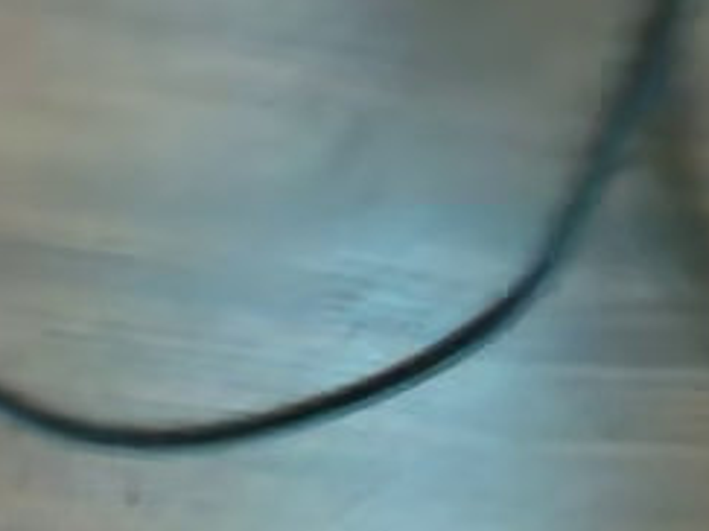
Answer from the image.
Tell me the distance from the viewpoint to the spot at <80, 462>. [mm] 229 millimeters
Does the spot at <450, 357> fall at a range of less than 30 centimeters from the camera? yes
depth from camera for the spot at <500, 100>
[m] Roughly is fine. 0.17 meters
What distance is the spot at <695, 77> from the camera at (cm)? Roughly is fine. 16 centimeters
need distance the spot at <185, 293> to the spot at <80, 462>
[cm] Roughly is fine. 6 centimeters
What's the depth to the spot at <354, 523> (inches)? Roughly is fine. 9 inches
